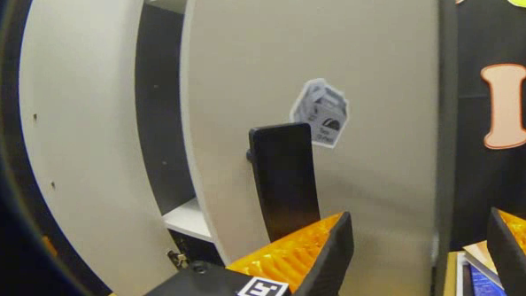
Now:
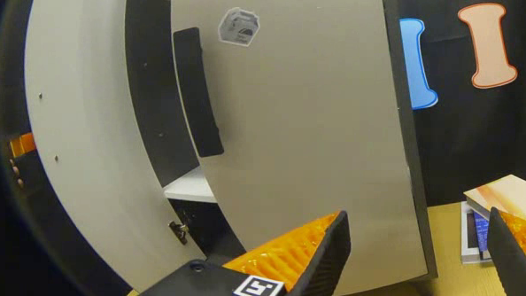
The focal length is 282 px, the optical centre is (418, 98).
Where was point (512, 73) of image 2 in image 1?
[524, 136]
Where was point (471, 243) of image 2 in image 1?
[466, 294]
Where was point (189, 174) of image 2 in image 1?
[188, 205]
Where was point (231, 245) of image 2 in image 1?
hidden
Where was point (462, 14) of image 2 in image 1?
[485, 73]
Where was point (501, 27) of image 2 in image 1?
[521, 90]
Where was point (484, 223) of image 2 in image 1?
[481, 274]
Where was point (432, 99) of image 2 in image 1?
hidden
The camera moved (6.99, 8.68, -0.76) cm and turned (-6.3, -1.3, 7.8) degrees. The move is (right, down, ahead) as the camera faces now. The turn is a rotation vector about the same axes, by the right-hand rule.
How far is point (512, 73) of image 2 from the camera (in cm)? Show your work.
Same point in image 1: (524, 136)
Lens distortion: too large to triangulate
Depth ≈ 90.8 cm
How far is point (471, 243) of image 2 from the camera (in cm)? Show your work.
Same point in image 1: (466, 294)
Lens distortion: too large to triangulate
Depth ≈ 58.0 cm
